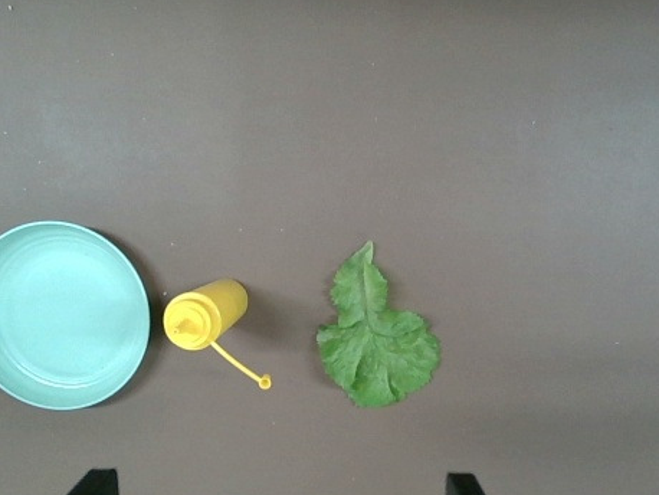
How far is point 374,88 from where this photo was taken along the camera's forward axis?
0.57 meters

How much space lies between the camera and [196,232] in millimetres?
584

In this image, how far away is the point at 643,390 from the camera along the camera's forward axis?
0.58 m

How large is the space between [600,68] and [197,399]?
21.18 inches

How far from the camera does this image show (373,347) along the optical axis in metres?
0.57

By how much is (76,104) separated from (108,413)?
0.33 m

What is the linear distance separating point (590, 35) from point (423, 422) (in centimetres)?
42.9

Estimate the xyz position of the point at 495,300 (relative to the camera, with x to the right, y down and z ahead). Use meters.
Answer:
(0.173, 0.055, 0.580)

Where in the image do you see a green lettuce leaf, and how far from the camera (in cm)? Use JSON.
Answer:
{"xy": [376, 340], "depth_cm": 57.2}

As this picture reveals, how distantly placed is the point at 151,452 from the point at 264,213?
29.1cm

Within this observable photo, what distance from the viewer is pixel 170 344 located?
1.937 feet

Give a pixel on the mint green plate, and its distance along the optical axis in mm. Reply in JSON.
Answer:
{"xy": [56, 314], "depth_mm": 586}

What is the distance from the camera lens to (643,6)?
56.3 centimetres

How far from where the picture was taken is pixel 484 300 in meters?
0.58

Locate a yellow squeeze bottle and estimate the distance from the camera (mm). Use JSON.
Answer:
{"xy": [207, 317], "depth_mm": 439}

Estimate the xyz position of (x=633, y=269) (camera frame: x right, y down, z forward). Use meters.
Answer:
(0.315, 0.023, 0.575)

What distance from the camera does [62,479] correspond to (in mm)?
601
